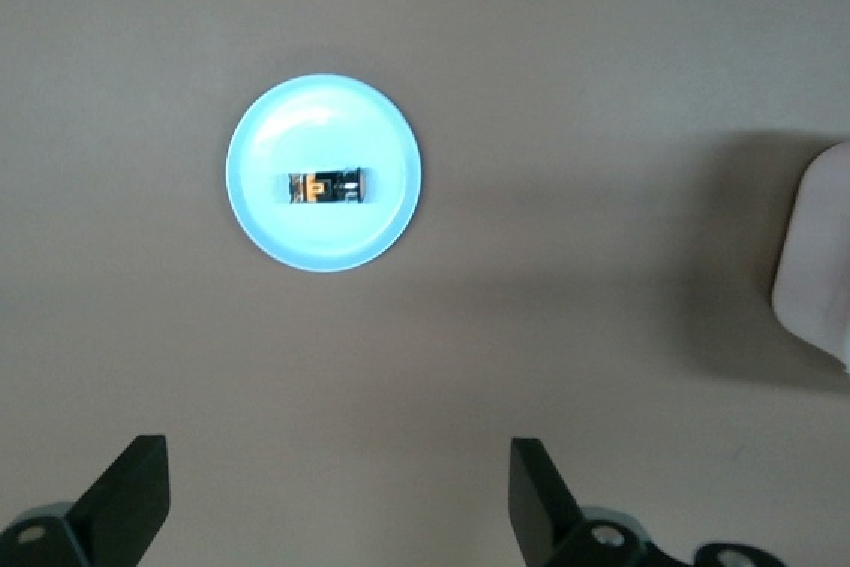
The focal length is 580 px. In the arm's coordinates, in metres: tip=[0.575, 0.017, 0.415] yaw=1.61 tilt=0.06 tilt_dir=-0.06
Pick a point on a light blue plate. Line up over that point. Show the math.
Light blue plate: pixel (318, 123)
Spot straight below the gripper: (367, 251)
Offset right in the picture ~ -0.044 m
Offset up in the picture ~ 0.125 m
Picture right, in the arm's axes = (cos(yaw), sin(yaw)) = (cos(1.61), sin(1.61)) = (-0.039, 0.999)
Picture up, in the arm's axes = (-sin(yaw), cos(yaw)) = (-0.999, -0.039)
Move = offset right * picture right + offset up * picture up = -0.044 * (-0.039, 0.999) + 0.125 * (-0.999, -0.039) = (-0.123, -0.049) m
New position = tip + move = (0.575, 0.017) + (-0.123, -0.049) = (0.452, -0.032) m
Length of the move = sqrt((-0.123)**2 + (-0.049)**2) = 0.132 m
Lined up before the move (within 0.02 m)? 0.132 >= 0.02, so no
